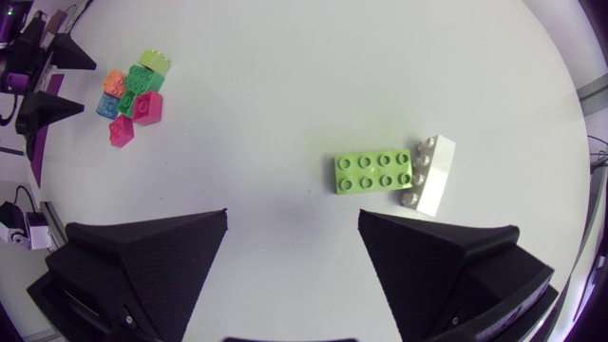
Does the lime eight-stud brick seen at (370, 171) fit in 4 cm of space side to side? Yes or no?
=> Yes
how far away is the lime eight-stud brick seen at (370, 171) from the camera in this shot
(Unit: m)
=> Roughly 0.157 m.
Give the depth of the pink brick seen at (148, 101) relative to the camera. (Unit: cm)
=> I'd say 19.9 cm.
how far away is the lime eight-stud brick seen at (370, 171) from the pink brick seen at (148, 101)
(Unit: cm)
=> approx 24.1 cm
